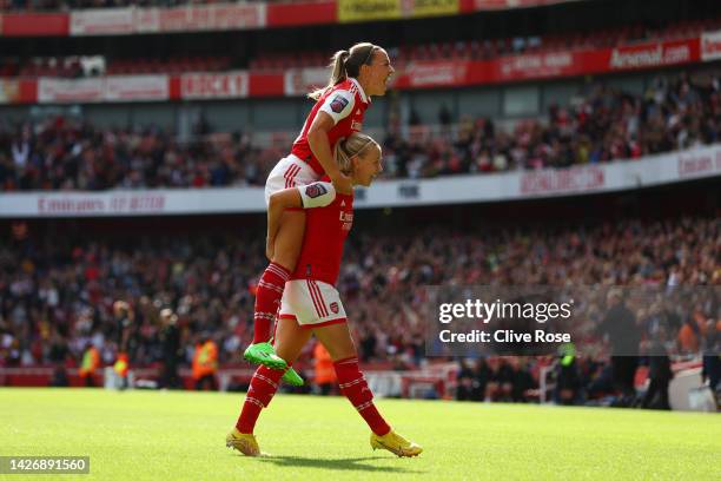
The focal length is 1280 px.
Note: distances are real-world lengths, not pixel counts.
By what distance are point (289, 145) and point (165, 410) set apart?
98.3ft

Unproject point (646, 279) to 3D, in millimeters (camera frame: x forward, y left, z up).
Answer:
(29547, -6588, -910)

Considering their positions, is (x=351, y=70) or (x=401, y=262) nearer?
(x=351, y=70)

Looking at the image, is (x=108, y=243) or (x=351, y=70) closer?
(x=351, y=70)

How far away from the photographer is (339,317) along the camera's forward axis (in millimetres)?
8977

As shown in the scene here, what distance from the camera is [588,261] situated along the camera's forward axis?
33812 millimetres

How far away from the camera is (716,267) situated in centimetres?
2727

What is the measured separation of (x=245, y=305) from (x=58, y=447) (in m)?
31.5

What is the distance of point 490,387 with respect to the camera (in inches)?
1056

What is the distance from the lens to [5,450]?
9.01 m

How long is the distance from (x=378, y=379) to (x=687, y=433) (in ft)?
59.1

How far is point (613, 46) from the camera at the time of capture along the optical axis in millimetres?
42625

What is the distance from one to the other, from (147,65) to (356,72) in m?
43.1

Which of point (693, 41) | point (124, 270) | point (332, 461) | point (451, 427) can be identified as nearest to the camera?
point (332, 461)

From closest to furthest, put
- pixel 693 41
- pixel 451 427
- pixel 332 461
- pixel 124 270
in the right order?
pixel 332 461, pixel 451 427, pixel 693 41, pixel 124 270

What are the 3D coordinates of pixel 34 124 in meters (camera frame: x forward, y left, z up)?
(51.25, 13.03, 4.64)

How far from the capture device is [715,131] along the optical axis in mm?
33938

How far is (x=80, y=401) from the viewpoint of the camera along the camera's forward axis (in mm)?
22234

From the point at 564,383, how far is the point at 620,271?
25.7 feet

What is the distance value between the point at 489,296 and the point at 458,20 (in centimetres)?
2473

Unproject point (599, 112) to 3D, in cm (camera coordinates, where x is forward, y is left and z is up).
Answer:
(4069, -758, 406)

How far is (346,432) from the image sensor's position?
41.4 feet

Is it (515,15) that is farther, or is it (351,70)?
(515,15)
